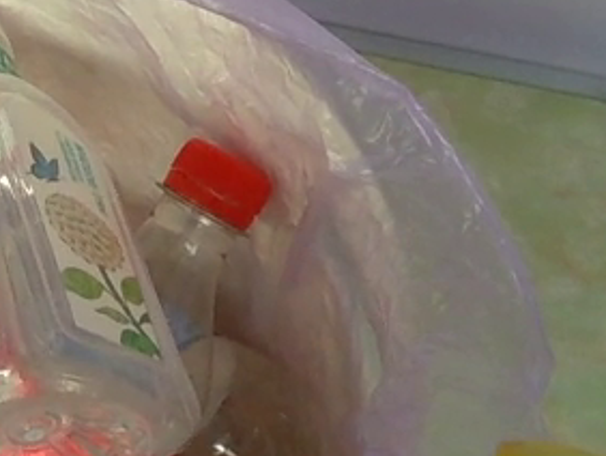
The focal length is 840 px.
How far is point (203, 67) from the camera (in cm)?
22.6
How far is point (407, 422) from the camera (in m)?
0.158
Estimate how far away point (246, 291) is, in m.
0.275
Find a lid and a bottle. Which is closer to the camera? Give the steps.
Lid: pixel (220, 181), depth: about 24.5 cm
Bottle: pixel (24, 381), depth: about 16.3 cm
Compare the depths: 16.3 < 24.5
Closer: bottle
